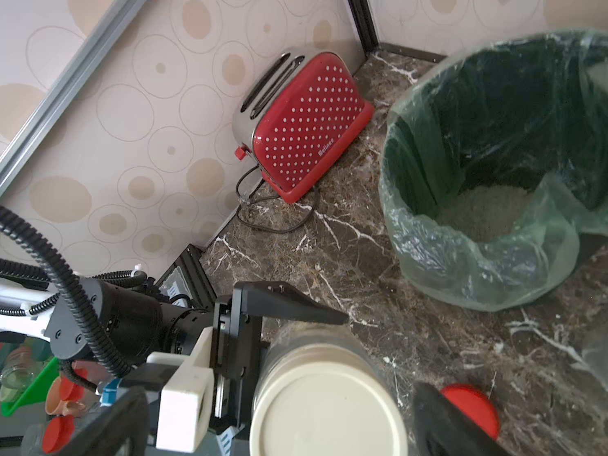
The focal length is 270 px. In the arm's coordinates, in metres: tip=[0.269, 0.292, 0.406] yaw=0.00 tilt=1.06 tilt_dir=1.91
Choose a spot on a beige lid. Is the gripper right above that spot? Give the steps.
Beige lid: at (328, 433)
Spot straight below the gripper: (342, 402)
Error right in the picture ~ -0.010 m
Error up in the picture ~ -0.013 m
Picture right, in the arm's axes = (cos(yaw), sin(yaw)) = (cos(0.00), sin(0.00)) = (1.000, 0.000)
Picture up, in the arm's axes = (-sin(yaw), cos(yaw)) = (0.000, 1.000)
Move = error right * picture right + error up * picture up = -0.010 * (1.000, 0.000) + (-0.013) * (0.000, 1.000) = (-0.010, -0.013) m
New position = tip + move = (0.269, 0.292) + (-0.010, -0.013) = (0.259, 0.279) m
Distance to move = sqrt((-0.010)**2 + (-0.013)**2) = 0.016 m
Lined up (within 0.02 m)? 0.016 < 0.02, so yes
